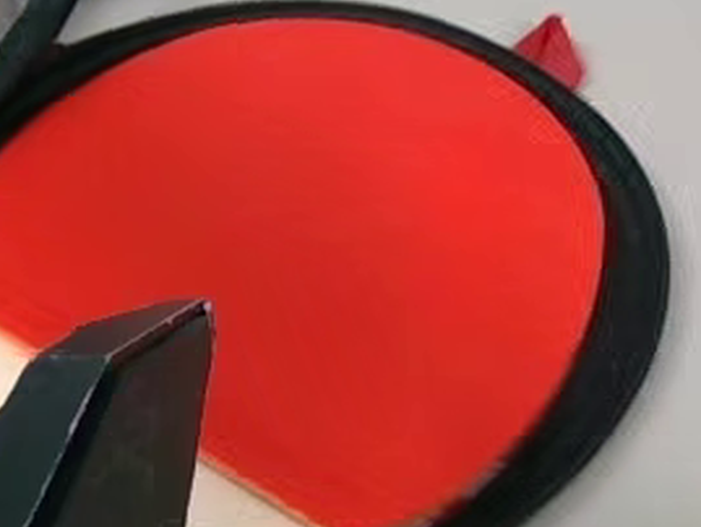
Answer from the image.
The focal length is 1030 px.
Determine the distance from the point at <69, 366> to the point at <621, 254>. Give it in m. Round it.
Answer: 0.18m
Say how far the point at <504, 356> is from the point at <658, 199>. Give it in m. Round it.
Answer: 0.08m
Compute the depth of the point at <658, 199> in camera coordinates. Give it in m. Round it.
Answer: 0.26m
